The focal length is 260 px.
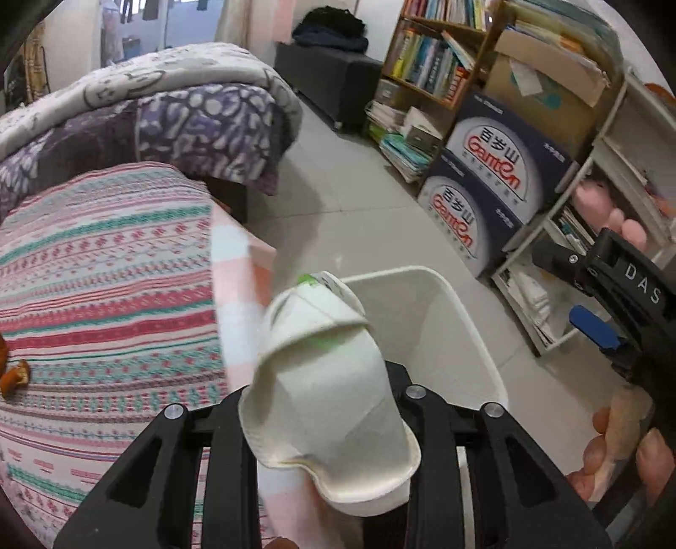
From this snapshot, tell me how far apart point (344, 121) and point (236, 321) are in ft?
3.840

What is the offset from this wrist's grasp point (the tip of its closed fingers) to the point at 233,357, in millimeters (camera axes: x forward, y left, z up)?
(69, 83, -30)

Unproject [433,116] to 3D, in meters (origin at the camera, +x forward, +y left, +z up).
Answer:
(0.805, -0.386, 0.629)

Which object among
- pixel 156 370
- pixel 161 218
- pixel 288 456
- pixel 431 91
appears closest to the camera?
pixel 288 456

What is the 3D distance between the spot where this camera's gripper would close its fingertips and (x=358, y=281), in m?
0.151

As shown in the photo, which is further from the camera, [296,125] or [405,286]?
[296,125]

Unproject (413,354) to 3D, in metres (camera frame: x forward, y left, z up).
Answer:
(0.371, -0.123, -0.112)

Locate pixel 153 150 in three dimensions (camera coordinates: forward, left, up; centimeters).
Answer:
(35.0, 33.1, 23.7)

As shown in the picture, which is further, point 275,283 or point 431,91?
point 431,91

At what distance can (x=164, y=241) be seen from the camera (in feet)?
0.820

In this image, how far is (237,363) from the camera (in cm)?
19.7

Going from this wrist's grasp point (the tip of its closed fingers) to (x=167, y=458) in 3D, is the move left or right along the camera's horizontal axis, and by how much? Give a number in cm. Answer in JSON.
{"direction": "left", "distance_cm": 4.4}

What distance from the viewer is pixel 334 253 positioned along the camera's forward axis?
0.659 metres

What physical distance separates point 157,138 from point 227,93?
156 mm

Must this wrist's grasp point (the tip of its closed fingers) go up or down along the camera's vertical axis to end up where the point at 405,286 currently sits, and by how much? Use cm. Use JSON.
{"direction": "up", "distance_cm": 2.7}

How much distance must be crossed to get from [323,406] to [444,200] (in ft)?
2.765

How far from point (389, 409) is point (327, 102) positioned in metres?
1.361

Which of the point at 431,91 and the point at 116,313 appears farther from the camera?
the point at 431,91

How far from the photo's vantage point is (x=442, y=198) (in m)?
0.773

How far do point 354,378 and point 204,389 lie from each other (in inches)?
6.61

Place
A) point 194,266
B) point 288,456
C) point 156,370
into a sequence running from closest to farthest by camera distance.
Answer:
point 288,456, point 156,370, point 194,266

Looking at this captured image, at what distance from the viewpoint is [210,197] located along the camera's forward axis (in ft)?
1.073

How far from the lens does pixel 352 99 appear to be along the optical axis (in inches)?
37.98

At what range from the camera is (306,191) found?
2.589ft

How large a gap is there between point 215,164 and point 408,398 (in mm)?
487

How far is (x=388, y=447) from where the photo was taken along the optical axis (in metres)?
0.061

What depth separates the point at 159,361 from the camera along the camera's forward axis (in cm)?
17.8
